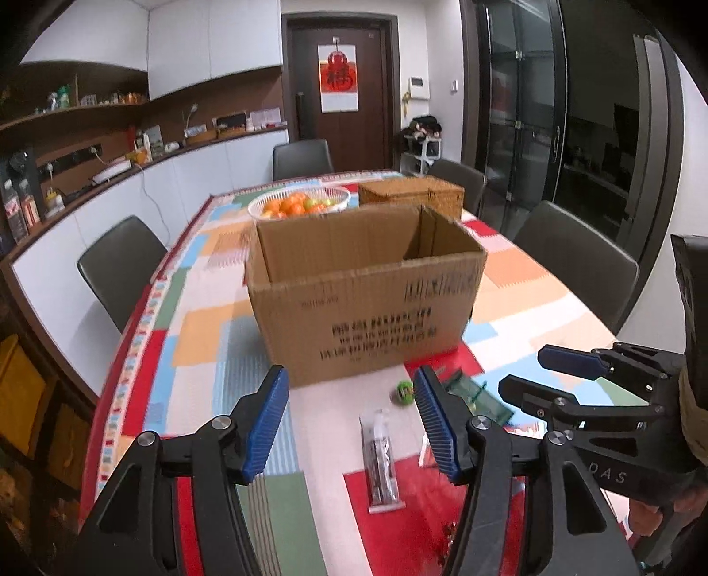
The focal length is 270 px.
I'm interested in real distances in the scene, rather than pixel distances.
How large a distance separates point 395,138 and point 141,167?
2011 millimetres

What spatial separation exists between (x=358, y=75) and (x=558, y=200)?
1.921 metres

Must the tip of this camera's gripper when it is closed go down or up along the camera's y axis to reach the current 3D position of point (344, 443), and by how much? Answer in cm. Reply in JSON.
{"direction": "down", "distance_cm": 11.0}

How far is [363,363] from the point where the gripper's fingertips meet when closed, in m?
0.178

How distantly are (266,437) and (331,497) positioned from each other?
0.601 feet

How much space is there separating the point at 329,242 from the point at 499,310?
0.290 meters

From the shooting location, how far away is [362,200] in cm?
66.6

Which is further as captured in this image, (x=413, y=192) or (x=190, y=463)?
(x=413, y=192)

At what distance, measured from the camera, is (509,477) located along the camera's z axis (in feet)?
0.166

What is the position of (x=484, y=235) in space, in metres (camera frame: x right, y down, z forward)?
(0.338, -0.168, 0.616)

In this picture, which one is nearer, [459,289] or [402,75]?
[459,289]

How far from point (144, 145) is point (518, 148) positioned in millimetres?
2380

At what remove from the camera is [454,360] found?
0.328 metres

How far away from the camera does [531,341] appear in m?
0.340

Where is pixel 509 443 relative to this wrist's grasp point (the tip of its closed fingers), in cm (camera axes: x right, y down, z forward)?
(4.7, 0.7, -6.8)

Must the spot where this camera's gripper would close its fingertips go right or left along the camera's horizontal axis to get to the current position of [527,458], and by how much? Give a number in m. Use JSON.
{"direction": "right", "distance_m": 0.054}

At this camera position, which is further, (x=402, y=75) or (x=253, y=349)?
(x=402, y=75)

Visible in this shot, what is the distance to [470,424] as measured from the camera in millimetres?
74

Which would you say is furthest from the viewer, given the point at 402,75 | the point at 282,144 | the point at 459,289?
the point at 402,75

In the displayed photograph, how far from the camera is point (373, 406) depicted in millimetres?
286

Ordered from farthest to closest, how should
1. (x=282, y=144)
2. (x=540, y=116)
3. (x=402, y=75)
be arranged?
(x=402, y=75) → (x=282, y=144) → (x=540, y=116)

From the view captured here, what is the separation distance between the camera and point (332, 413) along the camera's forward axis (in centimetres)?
28.1

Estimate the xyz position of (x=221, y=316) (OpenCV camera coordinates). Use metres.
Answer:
(-0.214, 0.024, 0.415)

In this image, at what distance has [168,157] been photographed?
4.614 ft

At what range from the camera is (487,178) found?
168.1 centimetres

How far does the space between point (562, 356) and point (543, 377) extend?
194 mm

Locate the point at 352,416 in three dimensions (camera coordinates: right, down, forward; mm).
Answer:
(2, 124, 278)
